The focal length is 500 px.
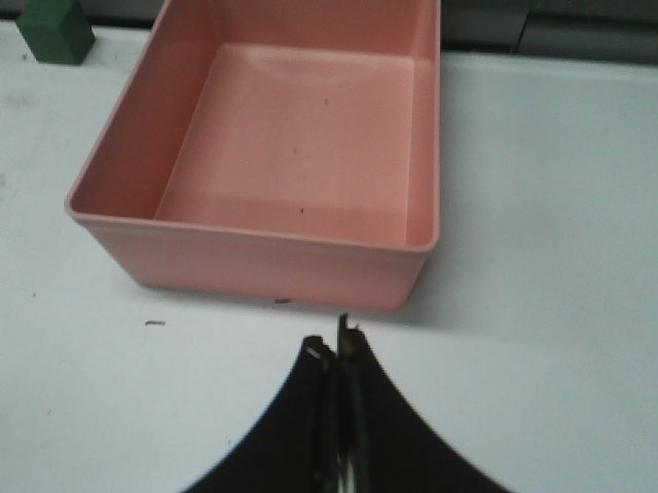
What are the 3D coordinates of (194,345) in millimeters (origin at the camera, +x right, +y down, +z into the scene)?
(-97, 83, 378)

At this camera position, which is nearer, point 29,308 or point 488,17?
point 29,308

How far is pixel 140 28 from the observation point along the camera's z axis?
1.954ft

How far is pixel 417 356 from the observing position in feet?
1.219

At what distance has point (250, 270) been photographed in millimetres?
354

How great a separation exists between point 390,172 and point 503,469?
0.842 feet

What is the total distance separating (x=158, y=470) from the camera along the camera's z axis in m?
0.330

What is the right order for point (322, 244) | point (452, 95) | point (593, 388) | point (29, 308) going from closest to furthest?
point (322, 244) < point (593, 388) < point (29, 308) < point (452, 95)

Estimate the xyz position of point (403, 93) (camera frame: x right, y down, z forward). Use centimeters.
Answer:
(8.0, -14.5, 52.4)

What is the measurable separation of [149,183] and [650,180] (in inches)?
17.53

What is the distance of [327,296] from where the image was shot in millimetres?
377

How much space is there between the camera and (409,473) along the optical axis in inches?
2.53

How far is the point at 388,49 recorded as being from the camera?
548 millimetres

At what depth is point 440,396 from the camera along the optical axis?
1.167ft

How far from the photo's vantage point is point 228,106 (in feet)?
1.690

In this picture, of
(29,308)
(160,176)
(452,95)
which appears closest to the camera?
(29,308)

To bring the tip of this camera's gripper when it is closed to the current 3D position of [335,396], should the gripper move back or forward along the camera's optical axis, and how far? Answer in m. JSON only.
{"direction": "back", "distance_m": 0.020}

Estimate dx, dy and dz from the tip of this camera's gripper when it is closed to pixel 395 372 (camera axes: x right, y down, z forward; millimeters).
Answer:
(47, 67, 249)

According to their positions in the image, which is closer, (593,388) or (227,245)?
(227,245)

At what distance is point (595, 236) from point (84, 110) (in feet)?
1.634

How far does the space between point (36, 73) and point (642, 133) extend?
0.627m

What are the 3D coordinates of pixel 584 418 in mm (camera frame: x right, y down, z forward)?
(176, 125, 348)

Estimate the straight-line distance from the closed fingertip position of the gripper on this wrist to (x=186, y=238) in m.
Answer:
0.229

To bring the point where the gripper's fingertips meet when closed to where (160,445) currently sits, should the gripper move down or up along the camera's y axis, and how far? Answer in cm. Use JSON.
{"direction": "down", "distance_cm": 10.8}

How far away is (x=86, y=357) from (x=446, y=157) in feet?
1.149

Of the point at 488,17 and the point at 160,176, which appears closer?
the point at 160,176

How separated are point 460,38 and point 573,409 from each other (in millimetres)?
397
